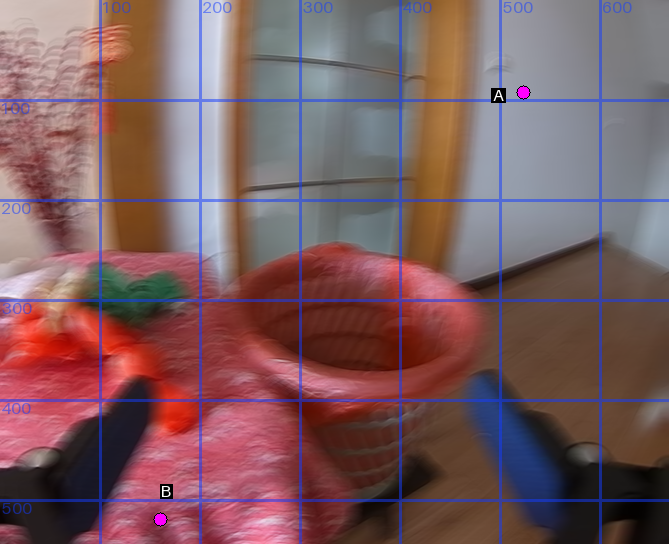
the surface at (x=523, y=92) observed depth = 163 centimetres
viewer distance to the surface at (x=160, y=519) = 20 centimetres
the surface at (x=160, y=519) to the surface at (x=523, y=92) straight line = 212 centimetres
